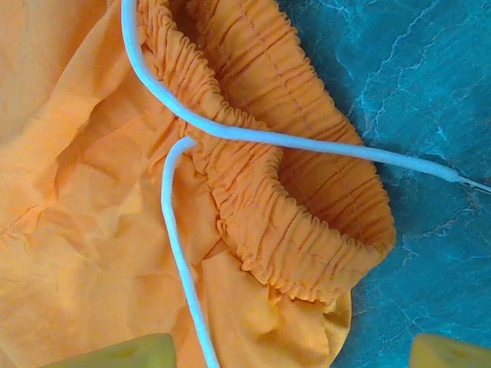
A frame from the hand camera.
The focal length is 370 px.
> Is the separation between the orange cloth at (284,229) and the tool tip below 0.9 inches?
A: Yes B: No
B
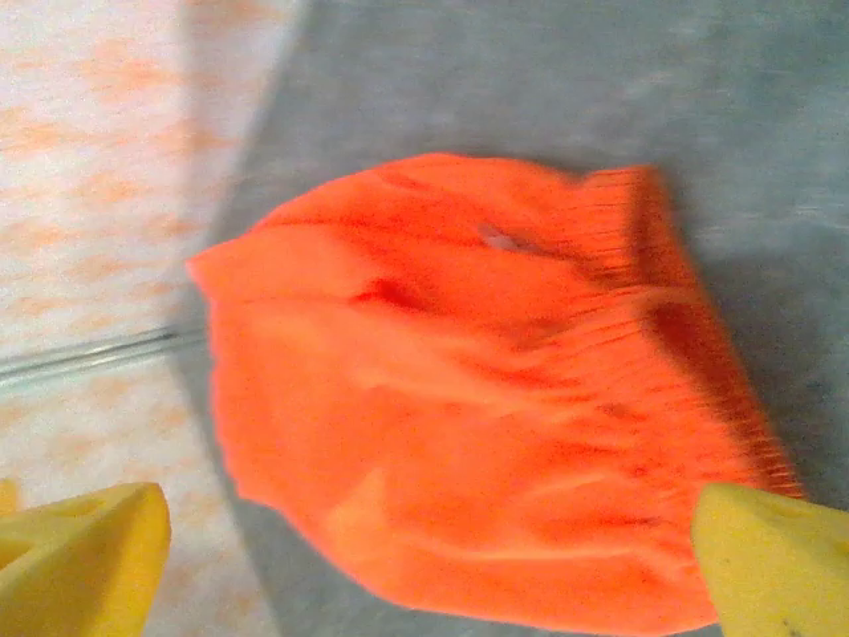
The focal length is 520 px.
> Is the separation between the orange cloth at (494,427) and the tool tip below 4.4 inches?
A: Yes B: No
B
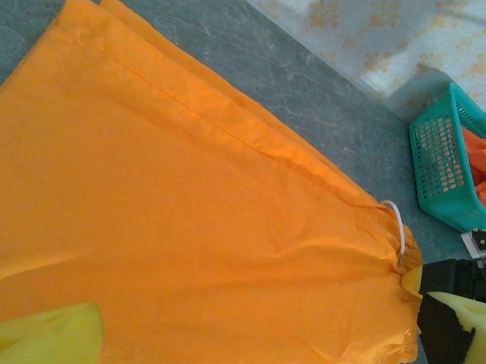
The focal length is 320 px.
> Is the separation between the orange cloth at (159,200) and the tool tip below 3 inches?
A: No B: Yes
A
